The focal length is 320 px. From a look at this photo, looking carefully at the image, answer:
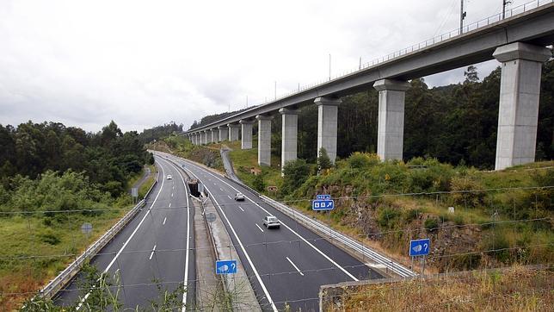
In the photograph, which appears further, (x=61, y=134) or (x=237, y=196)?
(x=61, y=134)

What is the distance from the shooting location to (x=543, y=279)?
777 cm

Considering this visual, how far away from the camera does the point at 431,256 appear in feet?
53.7

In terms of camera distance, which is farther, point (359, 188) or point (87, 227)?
point (359, 188)

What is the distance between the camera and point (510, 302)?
6.28 metres

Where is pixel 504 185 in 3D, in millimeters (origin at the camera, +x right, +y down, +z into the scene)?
(13432, 1752, 18859)

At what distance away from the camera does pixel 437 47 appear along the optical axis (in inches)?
1083

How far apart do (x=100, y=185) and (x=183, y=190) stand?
1202cm

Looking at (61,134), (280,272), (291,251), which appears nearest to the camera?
(280,272)

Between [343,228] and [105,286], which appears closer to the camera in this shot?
[105,286]

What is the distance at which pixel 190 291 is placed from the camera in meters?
14.2

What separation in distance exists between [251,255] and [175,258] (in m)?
4.77

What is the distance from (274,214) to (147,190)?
2869 centimetres

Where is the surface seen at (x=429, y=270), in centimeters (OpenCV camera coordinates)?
(757, 565, 1583)

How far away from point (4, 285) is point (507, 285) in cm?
1876

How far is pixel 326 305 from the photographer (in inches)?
290

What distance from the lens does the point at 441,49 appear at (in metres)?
27.6

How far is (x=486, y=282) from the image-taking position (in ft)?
25.1

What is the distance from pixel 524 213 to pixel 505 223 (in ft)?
4.38

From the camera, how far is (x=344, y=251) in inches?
792

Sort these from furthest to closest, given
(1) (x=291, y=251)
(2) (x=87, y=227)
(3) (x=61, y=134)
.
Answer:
(3) (x=61, y=134), (1) (x=291, y=251), (2) (x=87, y=227)

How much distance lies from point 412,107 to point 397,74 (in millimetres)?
33695

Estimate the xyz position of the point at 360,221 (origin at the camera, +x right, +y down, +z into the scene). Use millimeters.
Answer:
(6078, 4755, 23391)
